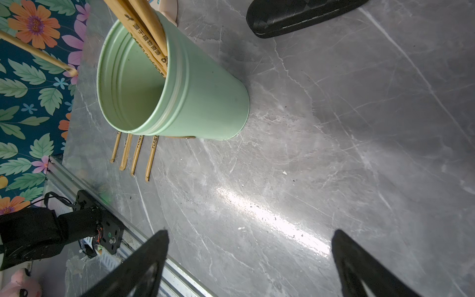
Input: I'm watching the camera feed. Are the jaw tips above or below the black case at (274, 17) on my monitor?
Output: below
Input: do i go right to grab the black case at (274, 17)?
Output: yes
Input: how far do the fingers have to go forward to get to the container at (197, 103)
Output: 3.8 inches
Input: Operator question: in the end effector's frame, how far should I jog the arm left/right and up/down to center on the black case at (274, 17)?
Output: right: 1.5 inches; up: 5.1 inches
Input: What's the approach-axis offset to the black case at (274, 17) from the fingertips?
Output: 8.2 inches
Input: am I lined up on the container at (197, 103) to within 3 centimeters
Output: no
